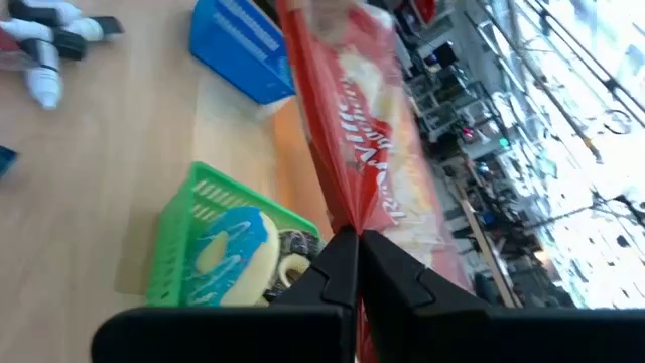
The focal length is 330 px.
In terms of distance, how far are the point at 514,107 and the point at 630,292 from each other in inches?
83.23

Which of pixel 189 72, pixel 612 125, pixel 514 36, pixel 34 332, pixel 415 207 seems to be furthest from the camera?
pixel 514 36

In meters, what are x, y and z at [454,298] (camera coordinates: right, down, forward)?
(0.024, 0.022, 0.061)

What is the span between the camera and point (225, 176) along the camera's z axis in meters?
0.249

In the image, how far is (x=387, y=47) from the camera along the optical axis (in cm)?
14.9

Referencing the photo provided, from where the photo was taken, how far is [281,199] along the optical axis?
40.0 centimetres

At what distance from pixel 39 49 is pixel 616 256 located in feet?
12.921

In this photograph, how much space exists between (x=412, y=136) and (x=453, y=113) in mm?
4488

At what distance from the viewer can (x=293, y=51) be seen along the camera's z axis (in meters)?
0.124

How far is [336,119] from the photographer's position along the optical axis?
0.117 m

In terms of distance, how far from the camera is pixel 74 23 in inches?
9.61

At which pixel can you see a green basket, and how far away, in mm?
[185, 234], 199 mm

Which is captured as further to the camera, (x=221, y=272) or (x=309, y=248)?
(x=309, y=248)

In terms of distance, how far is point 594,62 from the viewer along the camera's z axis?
318.7cm

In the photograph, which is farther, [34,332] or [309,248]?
[309,248]

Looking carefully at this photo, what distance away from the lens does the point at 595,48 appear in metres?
3.197

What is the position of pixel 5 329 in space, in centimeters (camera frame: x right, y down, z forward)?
(-15.5, 7.1, 15.7)

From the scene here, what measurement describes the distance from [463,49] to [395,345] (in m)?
4.929
